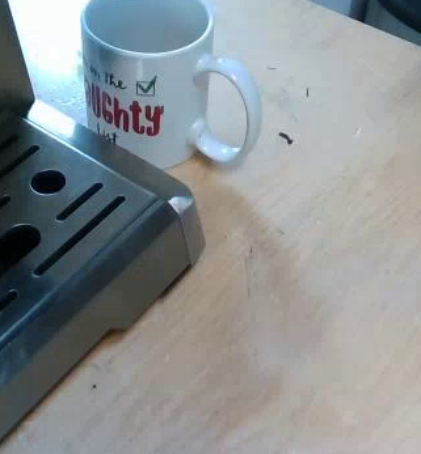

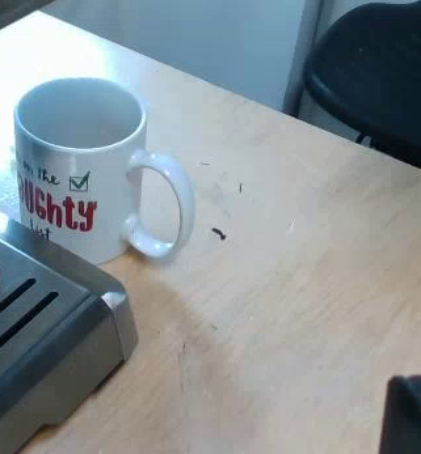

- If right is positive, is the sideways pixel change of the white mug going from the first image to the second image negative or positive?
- Negative.
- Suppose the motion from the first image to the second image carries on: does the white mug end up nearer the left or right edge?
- Left.
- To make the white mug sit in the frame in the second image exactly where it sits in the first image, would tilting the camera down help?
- Yes.
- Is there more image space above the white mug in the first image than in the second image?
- No.
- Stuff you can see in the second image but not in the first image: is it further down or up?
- Up.
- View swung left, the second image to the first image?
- Yes.
